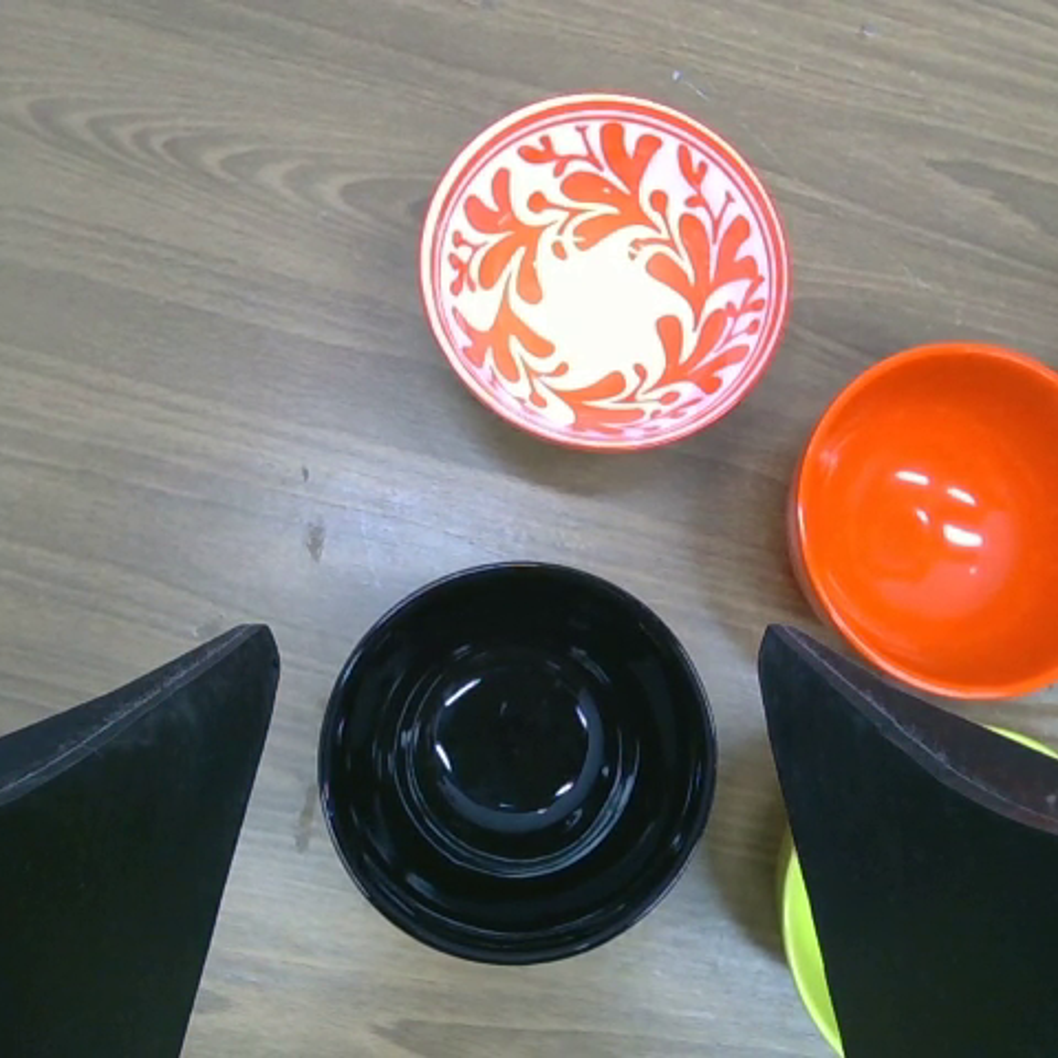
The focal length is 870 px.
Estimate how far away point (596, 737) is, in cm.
28.5
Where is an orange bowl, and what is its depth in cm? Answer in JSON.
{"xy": [966, 494], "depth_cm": 29.6}
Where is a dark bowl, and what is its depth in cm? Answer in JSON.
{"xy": [519, 748], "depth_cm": 28.5}
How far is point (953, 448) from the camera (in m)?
0.29
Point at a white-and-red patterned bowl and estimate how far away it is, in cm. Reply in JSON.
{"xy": [602, 254], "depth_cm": 30.6}
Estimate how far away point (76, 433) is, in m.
0.30
